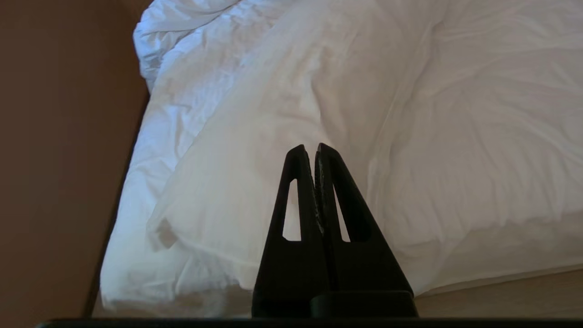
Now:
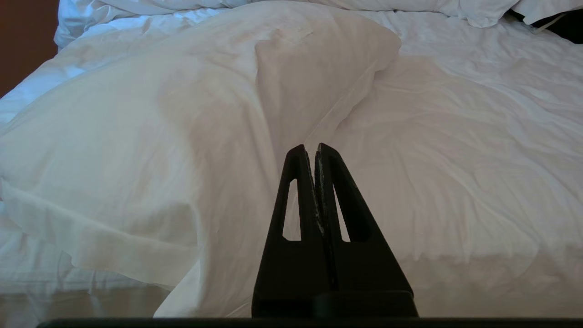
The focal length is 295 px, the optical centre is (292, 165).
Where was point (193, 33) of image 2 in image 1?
[257, 77]
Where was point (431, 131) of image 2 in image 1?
[506, 81]
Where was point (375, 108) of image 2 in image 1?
[439, 68]
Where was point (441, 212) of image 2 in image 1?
[524, 176]
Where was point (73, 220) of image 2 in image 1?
[232, 260]
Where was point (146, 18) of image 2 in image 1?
[202, 30]
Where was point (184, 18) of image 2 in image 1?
[231, 17]
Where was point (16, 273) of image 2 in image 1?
[200, 279]
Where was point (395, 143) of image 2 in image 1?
[466, 108]
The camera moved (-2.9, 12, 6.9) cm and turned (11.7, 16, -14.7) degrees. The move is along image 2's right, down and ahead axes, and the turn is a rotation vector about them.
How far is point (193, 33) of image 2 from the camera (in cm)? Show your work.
Match in image 1: (257, 77)
Lens distortion: small
Corrected for the turn = (257, 77) rotated by (-11.7, -16, 14.7) degrees = (190, 119)
Shift in y = 119 - 33 = 86 px
Pixels from centre = 119 - 165 = -46 px
Depth = (focal length * move down - pixels from centre * move ahead) / shift = (295 * 12 - (-46) * 6.9) / 86 = (3540 - (-317.4)) / 86 = 3857.4 / 86 = 44.9 cm
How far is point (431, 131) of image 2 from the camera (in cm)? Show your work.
Match in image 1: (506, 81)
Lens distortion: small
Corrected for the turn = (506, 81) rotated by (-11.7, -16, 14.7) degrees = (402, 188)
Shift in y = 188 - 131 = 57 px
Pixels from centre = 188 - 165 = 23 px
Depth = (focal length * move down - pixels from centre * move ahead) / shift = (295 * 12 - 23 * 6.9) / 57 = (3540 - 158.7) / 57 = 3381.3 / 57 = 59.3 cm
